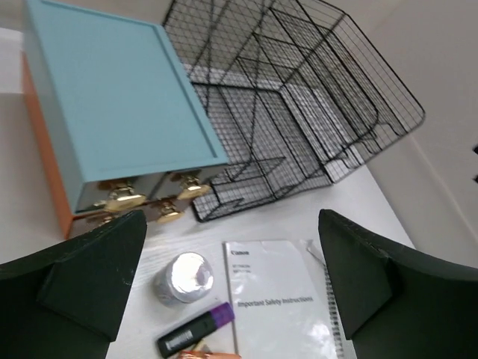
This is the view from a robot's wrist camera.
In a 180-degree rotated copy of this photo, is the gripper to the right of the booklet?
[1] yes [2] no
[1] yes

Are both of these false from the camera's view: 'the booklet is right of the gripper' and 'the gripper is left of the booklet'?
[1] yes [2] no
[2] no

